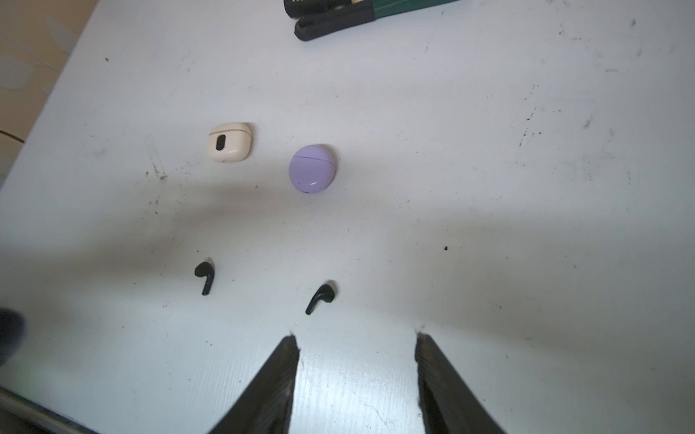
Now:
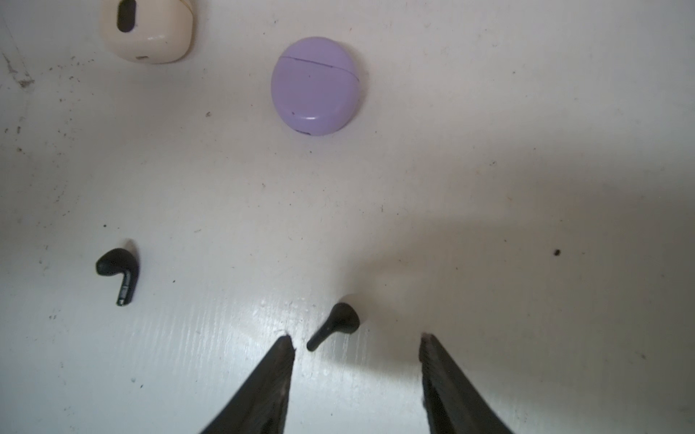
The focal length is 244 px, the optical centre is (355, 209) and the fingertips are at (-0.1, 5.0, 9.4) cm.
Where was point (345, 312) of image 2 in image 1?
[326, 288]
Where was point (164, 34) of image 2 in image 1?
[237, 149]
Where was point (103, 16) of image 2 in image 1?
[209, 143]
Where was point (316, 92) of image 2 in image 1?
[311, 172]
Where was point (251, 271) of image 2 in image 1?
[275, 271]
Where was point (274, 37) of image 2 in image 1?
[292, 144]
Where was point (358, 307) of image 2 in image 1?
[334, 287]
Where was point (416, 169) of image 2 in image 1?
[366, 207]
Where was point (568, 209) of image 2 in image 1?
[450, 223]
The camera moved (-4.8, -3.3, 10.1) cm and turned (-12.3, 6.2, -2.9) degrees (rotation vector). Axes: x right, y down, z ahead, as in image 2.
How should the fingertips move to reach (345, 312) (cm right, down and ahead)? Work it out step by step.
Same point in image 1: (326, 288)
Lens distortion: small
Corrected for the turn = (326, 288) rotated by (12.3, -6.2, 2.9) degrees = (298, 232)
Shift in y = 232 − 312 = -80 px
Pixels from centre = 232 − 209 = 23 px
Depth = (focal length × move down − pixels from centre × move ahead) / shift = (244 × (-3.3) − 23 × 10.1) / (-80) = (-805.2 − 232.3) / (-80) = -1037.5 / (-80) = 13.0 cm
Right of the camera ≈ -0.5 cm
Down from the camera ≈ 5.1 cm
From the fingertips = (right, down, depth) − fingertips = (-0.5, 5.1, 13.0) − (-0.1, 5.0, 9.4) = (-0.4, 0.1, 3.6) cm
If I closed now, would that point be between the fingertips? no
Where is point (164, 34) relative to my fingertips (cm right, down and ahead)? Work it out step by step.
Same point in image 1: (237, 149)
Lens distortion: small
Corrected for the turn = (237, 149) rotated by (12.3, -6.2, 2.9) degrees = (195, 75)
Shift in y = 75 − 34 = 41 px
Pixels from centre = 75 − 209 = -134 px
Depth = (focal length × move down − pixels from centre × move ahead) / shift = (244 × (-3.3) − (-134) × 10.1) / 41 = (-805.2 − (-1353.4)) / 41 = 548.2 / 41 = 13.4 cm
Right of the camera ≈ -10.6 cm
Down from the camera ≈ -9.1 cm
From the fingertips = (right, down, depth) − fingertips = (-10.6, -9.1, 13.4) − (-0.1, 5.0, 9.4) = (-10.5, -14.1, 4.0) cm
If I closed now, would that point be between the fingertips? no
